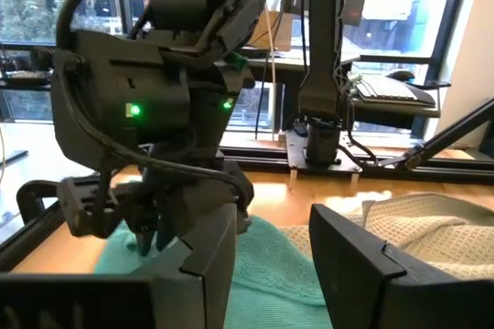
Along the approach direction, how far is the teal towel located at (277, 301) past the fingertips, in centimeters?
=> 12.4
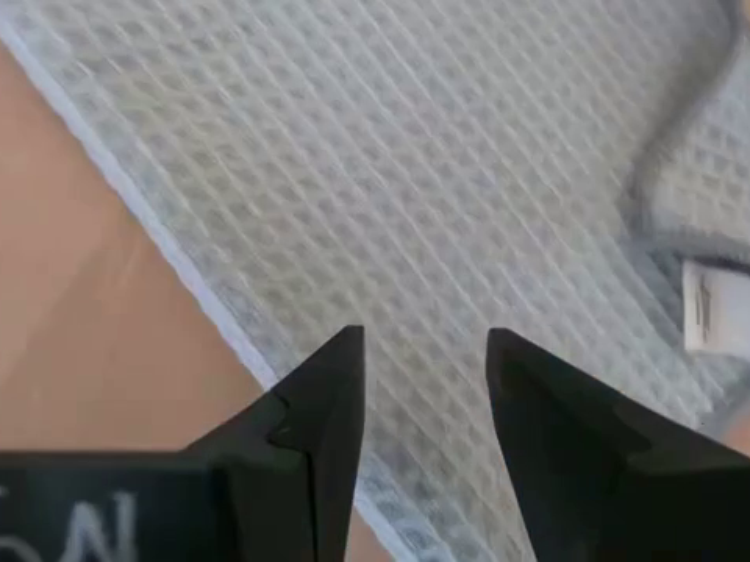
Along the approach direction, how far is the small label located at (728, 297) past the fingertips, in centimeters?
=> 4.2
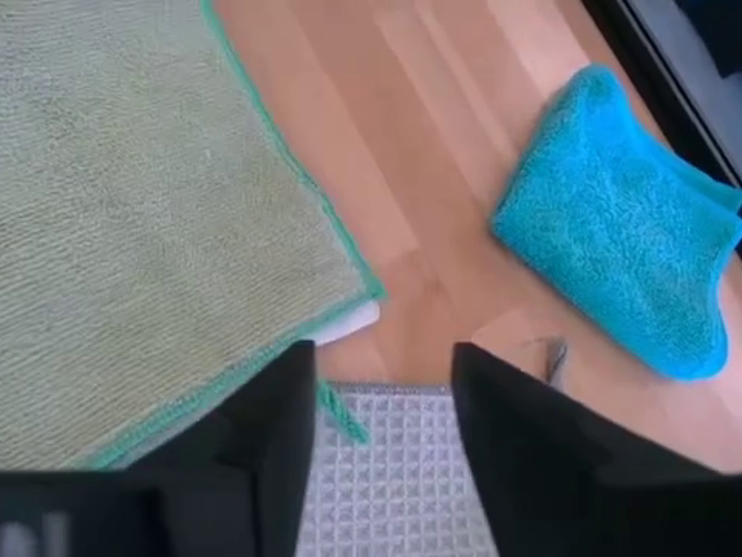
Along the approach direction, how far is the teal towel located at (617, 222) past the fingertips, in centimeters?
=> 18.2
